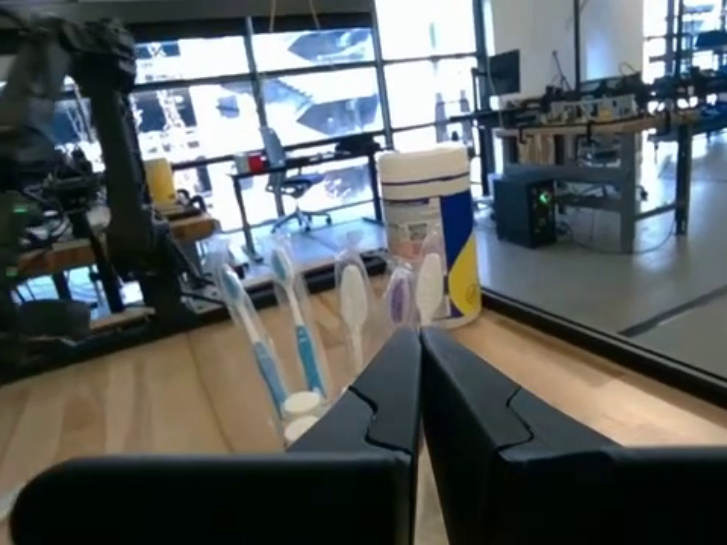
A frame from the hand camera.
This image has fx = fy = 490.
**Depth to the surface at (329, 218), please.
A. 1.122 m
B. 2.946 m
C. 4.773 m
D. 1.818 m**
C.

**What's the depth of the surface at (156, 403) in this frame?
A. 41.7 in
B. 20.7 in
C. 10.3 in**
B.

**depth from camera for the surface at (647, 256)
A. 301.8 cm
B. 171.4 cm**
A.

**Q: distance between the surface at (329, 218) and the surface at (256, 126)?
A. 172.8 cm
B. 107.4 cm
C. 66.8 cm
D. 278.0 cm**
B.

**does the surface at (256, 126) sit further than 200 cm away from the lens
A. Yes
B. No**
A.

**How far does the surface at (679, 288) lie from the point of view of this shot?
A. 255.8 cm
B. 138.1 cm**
A.

